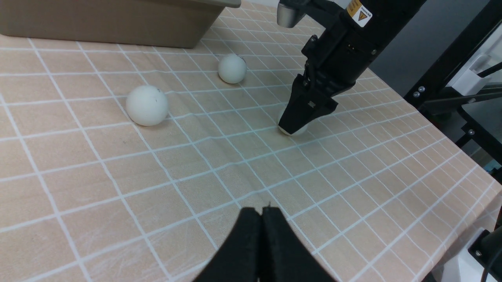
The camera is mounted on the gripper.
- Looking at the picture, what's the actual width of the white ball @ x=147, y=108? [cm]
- That'd be about 3.8 centimetres.
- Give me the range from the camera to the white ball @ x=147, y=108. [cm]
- About 32.6 centimetres from the camera.
